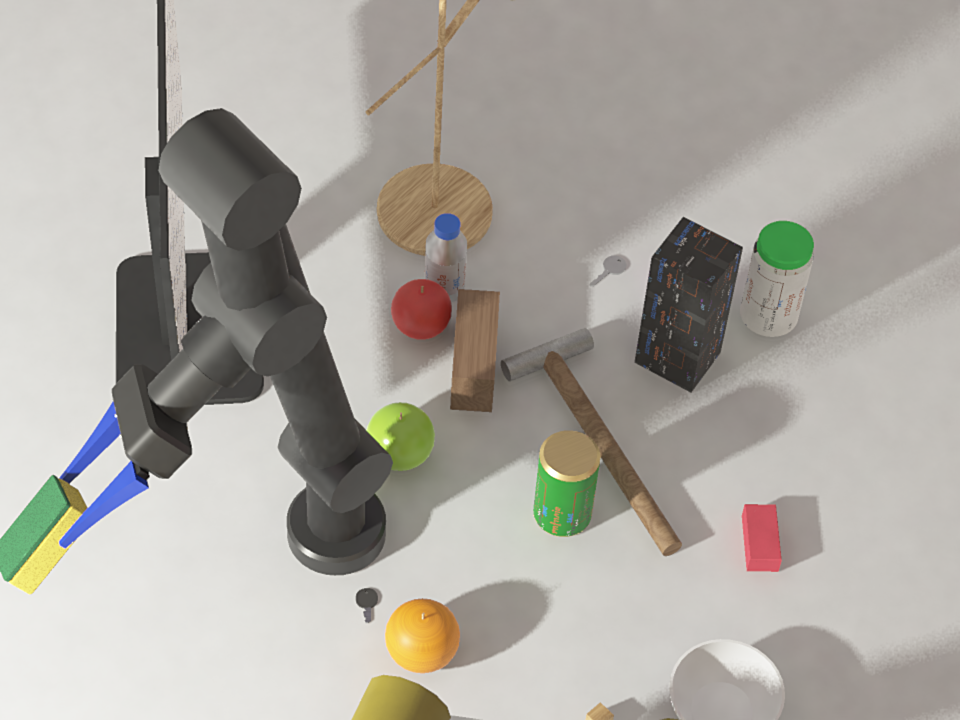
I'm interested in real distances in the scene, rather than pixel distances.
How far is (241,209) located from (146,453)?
266 mm

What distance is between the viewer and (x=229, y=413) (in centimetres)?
263.9

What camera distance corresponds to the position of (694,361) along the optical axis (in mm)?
2634

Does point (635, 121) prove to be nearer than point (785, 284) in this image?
No

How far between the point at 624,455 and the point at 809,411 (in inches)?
9.30

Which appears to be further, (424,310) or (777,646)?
(424,310)

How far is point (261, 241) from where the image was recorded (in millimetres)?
1964

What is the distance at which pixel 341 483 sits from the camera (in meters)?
2.369

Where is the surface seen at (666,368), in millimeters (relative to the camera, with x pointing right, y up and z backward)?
(217, -10, -2675)

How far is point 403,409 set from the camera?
2.567m

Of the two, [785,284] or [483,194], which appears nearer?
[785,284]

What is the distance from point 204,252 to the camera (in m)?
2.764

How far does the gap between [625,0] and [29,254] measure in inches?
34.08

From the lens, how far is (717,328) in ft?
8.661

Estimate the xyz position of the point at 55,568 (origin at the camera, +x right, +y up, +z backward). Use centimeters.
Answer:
(-46.3, -22.8, -250.9)

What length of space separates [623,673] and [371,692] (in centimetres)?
50.8

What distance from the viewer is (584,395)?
264.6 centimetres
